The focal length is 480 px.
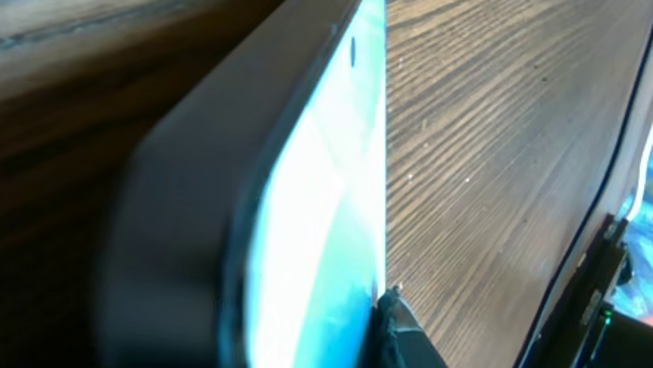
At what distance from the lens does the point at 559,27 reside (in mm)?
184

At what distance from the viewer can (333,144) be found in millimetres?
64

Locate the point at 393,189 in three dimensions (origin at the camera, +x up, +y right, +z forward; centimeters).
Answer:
(-0.1, 1.7, 12.2)

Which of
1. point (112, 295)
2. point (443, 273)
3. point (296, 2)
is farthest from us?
point (443, 273)

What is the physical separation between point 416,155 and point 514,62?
0.198ft

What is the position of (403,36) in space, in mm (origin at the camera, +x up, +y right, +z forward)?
(32, 17, 102)

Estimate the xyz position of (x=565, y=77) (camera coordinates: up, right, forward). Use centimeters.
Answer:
(4.8, 10.7, 21.5)

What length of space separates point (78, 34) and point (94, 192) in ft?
0.064

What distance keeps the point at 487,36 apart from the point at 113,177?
0.368 feet

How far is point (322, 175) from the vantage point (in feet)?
0.201

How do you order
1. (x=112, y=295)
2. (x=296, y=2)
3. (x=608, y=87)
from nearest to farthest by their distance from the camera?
(x=112, y=295) → (x=296, y=2) → (x=608, y=87)

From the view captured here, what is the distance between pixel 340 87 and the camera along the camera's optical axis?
0.213 feet

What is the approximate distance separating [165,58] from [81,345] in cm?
4.1

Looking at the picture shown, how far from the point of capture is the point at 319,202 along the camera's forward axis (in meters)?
0.061

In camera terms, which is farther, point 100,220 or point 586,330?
point 586,330

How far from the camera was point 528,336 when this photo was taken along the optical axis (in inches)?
14.04

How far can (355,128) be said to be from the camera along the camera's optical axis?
0.071 m

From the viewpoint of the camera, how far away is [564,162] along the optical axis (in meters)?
0.270

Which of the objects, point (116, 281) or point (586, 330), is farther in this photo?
point (586, 330)

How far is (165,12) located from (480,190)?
140mm

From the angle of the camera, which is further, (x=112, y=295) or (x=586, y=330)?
(x=586, y=330)

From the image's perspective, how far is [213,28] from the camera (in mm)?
65

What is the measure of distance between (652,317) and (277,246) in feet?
3.954
